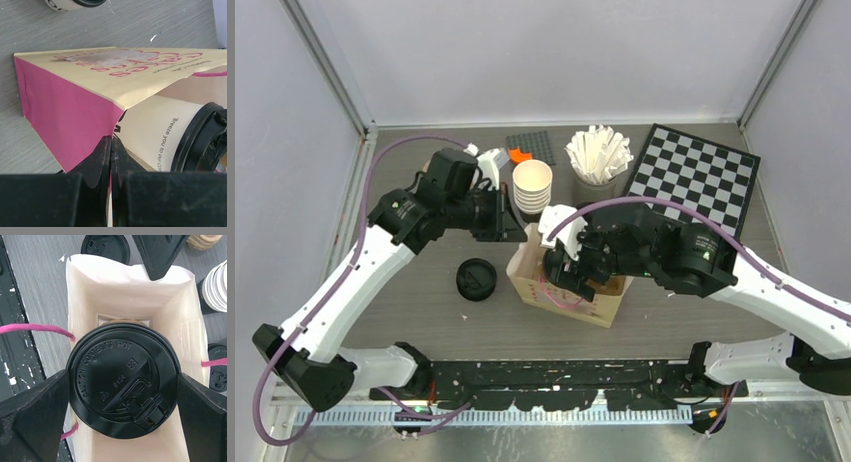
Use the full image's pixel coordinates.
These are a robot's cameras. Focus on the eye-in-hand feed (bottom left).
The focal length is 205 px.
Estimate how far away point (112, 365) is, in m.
0.141
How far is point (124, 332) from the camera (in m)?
0.140
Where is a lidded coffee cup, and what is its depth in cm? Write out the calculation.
Pixel: (116, 365)
Opposite edges: (120, 323), (128, 438)
Span in pixels = √((128 − 120)² + (438 − 323)²) = 115 px
Actual span ≈ 8.1 cm
Depth = focal length × actual span / span in pixels = 205 × 8.1 / 115 = 14.4 cm
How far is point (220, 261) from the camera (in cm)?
50.2
